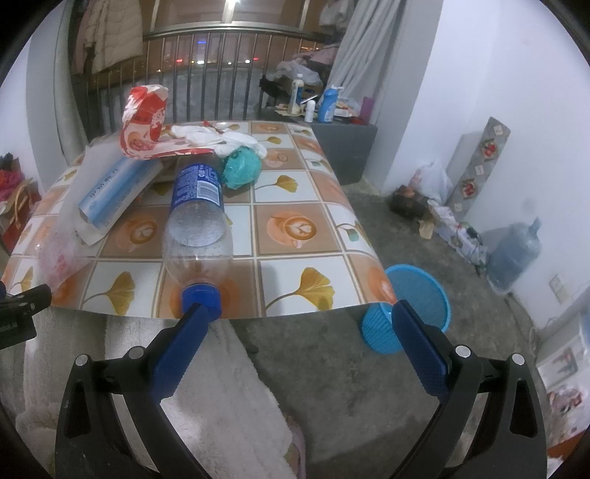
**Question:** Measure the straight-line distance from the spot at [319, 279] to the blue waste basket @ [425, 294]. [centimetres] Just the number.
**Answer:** 58.8

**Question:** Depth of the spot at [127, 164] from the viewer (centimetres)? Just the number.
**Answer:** 22.1

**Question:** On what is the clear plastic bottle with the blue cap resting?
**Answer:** It is resting on the table with the patterned cover.

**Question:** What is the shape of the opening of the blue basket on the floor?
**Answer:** The opening of the basket is round.

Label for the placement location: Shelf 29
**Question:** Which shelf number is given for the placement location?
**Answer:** Shelf 29

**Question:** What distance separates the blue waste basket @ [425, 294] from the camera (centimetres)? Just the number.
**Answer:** 64.5

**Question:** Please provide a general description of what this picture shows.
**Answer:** The picture shows a room with a concrete floor, where a table with a patterned cover holds a clear plastic bottle and several packages, with a gripper visible in the foreground.

